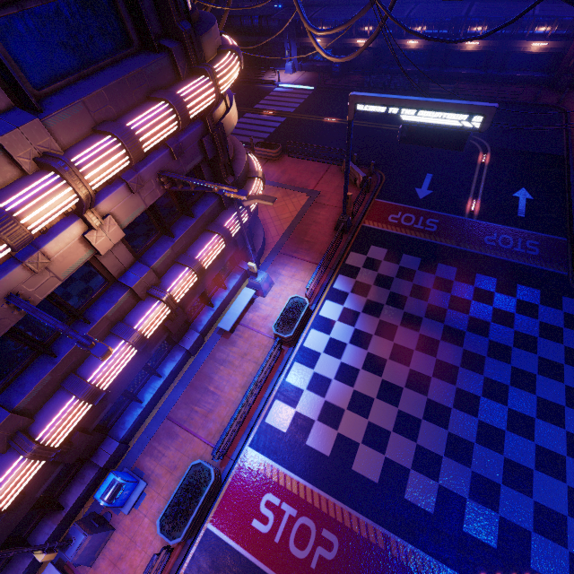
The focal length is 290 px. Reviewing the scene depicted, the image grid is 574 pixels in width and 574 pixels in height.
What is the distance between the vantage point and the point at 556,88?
24703 millimetres

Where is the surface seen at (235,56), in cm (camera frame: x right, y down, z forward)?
(-171, -764, 953)

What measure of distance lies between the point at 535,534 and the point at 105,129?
16544mm

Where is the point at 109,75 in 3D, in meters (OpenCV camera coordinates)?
(-4.31, -5.13, 6.98)

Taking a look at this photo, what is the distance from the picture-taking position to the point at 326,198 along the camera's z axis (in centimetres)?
1933

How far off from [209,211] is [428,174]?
53.6 ft

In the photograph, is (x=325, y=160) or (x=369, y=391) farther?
(x=325, y=160)

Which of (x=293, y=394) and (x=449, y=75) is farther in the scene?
(x=449, y=75)

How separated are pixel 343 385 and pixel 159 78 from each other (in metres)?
12.3

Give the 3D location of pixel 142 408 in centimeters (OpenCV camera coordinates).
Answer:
(-584, 490, 1158)

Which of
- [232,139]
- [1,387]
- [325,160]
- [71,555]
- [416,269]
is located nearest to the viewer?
[1,387]

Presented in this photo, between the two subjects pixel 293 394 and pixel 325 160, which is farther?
pixel 325 160

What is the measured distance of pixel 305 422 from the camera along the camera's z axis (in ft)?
37.5

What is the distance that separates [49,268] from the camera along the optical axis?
6930mm

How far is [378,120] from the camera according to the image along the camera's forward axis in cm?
2531

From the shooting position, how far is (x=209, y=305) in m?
14.1

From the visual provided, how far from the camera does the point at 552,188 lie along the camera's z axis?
17.9 metres

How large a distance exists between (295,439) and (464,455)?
19.9ft

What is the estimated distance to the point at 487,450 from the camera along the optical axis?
10.3 metres

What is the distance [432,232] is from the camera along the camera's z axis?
16766 millimetres

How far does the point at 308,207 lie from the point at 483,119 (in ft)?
34.0

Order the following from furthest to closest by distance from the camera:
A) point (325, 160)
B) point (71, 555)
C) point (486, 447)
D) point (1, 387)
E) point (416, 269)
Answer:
point (325, 160) > point (416, 269) > point (486, 447) > point (71, 555) > point (1, 387)

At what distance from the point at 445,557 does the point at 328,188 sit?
18885 mm
